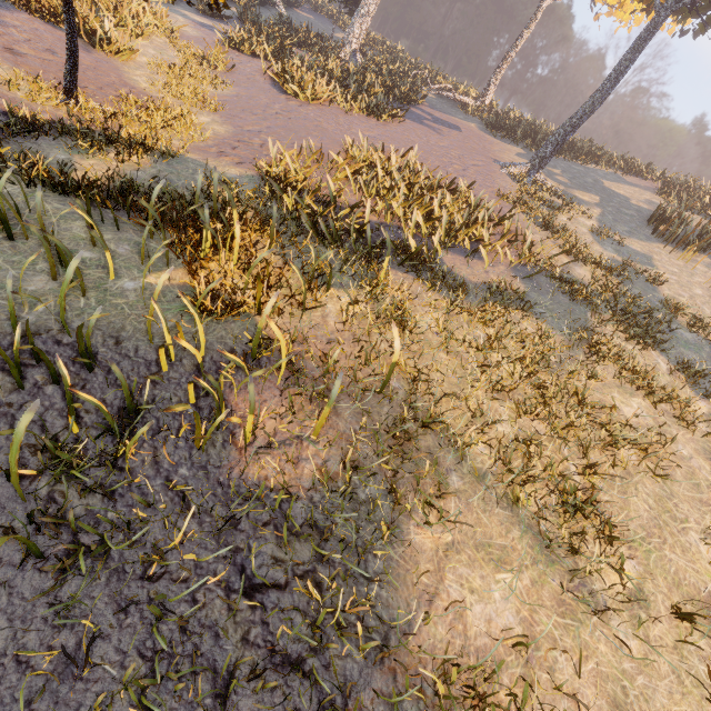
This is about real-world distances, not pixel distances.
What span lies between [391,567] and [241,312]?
3.80 meters

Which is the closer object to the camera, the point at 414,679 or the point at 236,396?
the point at 414,679

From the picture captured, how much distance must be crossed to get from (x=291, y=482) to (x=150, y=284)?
137 inches

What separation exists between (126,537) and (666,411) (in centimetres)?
826

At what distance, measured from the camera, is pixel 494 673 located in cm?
283

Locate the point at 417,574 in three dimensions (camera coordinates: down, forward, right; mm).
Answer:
(2122, 3438, 596)

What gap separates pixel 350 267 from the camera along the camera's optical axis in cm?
650

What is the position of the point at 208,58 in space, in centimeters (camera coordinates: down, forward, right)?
(-1234, 1477, -611)

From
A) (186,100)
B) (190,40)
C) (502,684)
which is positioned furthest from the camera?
(190,40)

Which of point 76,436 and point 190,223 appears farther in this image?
point 190,223

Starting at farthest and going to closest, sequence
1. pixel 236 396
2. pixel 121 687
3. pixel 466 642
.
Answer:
pixel 236 396
pixel 466 642
pixel 121 687

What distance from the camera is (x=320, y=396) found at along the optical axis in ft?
14.4

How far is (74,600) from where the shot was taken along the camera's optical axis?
2.48 m

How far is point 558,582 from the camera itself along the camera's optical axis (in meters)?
3.80

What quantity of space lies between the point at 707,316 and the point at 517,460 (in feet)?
33.8

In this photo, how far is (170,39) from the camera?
15.5 m

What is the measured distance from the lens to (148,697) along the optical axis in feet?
7.81

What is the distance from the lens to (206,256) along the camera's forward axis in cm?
586

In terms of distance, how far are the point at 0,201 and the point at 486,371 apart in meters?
6.97

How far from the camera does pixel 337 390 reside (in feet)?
12.3

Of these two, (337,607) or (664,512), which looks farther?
(664,512)

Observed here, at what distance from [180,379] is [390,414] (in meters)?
2.52

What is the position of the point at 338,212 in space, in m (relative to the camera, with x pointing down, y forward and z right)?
(-3.45, 8.59, -0.42)
